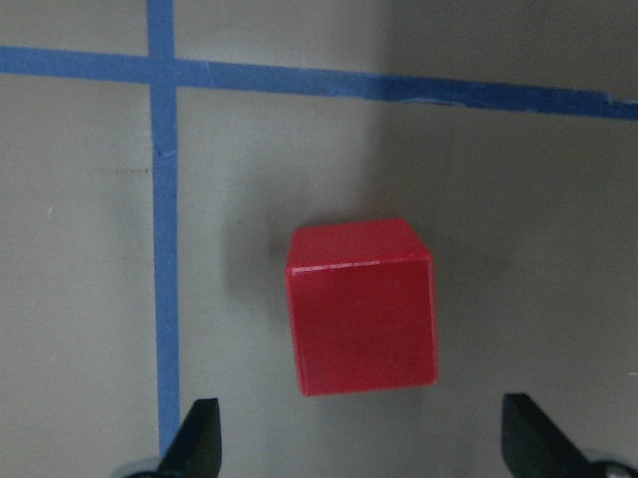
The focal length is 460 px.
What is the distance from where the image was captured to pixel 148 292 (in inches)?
7.83

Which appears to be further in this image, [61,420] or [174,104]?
[61,420]

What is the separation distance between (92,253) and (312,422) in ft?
0.411

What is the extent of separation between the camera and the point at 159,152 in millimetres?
182

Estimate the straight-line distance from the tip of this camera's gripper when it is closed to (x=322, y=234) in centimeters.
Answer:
6.4

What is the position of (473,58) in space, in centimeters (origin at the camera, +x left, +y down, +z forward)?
(-5.6, -6.8, 17.3)

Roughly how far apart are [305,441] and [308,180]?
0.414ft

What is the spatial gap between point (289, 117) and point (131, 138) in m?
0.063

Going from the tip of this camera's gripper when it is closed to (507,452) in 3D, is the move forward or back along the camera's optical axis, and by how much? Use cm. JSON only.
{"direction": "back", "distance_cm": 1.8}

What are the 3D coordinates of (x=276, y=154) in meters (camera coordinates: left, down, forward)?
(0.019, -0.033, 0.183)

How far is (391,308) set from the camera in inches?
6.01

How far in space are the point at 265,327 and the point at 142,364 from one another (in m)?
0.059

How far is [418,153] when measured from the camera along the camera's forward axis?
7.23 inches

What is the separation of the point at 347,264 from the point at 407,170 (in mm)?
57

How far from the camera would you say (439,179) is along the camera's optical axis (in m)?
0.186

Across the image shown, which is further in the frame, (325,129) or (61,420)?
(61,420)

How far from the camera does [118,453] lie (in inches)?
8.73

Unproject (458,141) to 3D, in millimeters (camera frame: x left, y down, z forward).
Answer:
(-53, -38, 182)

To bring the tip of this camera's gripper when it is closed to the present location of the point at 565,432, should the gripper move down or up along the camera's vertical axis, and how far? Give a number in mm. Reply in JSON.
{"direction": "down", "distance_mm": 36}

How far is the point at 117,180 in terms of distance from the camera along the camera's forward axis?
0.185m

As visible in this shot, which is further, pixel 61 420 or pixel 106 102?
pixel 61 420

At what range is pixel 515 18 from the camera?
0.170 meters

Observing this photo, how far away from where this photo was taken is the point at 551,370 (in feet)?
0.696

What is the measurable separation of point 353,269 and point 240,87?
84mm

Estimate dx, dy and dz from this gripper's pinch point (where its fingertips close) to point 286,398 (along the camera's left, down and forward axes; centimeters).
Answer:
(2.9, 1.6, 5.4)
